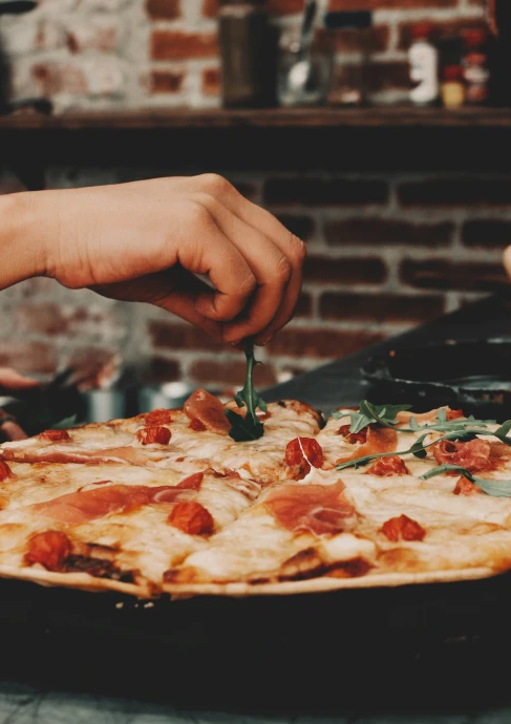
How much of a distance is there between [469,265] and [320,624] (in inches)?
76.6

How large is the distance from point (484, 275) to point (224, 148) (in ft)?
2.46

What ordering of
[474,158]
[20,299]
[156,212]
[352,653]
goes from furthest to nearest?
1. [20,299]
2. [474,158]
3. [156,212]
4. [352,653]

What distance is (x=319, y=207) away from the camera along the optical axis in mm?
2586

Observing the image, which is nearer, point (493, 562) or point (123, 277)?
point (493, 562)

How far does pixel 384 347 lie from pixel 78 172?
1.36 metres

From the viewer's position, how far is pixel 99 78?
8.83 feet

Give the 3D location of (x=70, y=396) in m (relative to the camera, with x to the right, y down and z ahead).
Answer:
(-0.35, 0.06, 1.87)

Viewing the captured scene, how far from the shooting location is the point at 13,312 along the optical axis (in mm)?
2902

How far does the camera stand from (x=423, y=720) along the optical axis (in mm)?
621

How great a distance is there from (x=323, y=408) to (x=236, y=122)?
1139 millimetres

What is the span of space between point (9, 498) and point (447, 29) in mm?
1862

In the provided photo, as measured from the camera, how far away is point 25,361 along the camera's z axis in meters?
2.91

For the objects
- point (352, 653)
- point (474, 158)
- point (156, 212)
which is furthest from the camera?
point (474, 158)

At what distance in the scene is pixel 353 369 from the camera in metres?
1.57

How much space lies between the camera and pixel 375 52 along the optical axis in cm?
241

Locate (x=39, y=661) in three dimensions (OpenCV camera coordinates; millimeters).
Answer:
(-149, 206, 687)

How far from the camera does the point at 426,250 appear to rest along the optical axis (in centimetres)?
250

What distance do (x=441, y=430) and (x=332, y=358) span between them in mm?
1612

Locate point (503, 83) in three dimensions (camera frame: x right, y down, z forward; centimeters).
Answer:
(54, -61, 217)

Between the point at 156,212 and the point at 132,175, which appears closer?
the point at 156,212

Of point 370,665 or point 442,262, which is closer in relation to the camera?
point 370,665

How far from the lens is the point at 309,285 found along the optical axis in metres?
2.60
